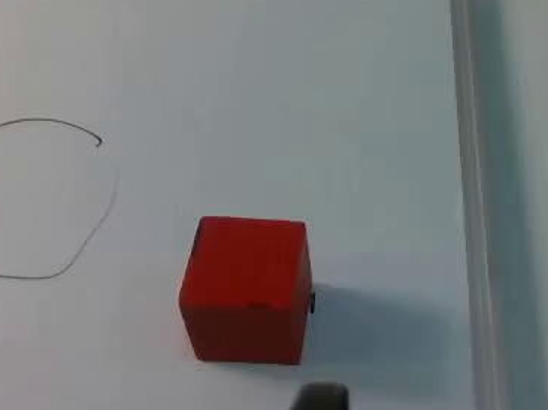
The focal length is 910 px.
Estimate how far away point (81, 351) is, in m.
0.434
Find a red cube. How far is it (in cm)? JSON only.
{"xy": [248, 289], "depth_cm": 39.1}
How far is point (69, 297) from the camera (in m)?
0.454
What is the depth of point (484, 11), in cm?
60.7
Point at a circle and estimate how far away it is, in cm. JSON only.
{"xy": [12, 200], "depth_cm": 49.5}
